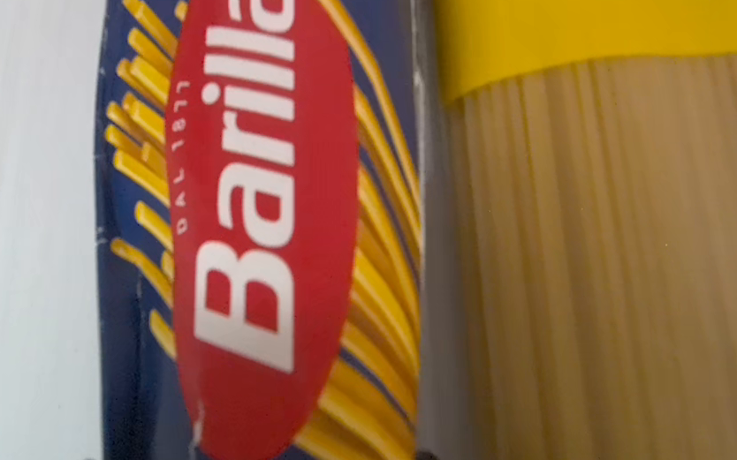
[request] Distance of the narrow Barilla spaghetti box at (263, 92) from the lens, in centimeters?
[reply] 8.7cm from the camera.
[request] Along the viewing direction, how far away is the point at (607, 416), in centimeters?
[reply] Looks like 10.7cm.
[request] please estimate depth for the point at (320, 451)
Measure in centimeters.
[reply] It's roughly 8.5cm from the lens.
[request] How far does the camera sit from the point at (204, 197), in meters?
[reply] It's about 0.084m away.
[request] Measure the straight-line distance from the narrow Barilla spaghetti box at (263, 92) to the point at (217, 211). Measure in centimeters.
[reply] About 1.8cm apart.
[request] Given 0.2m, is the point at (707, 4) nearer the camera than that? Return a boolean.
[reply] true
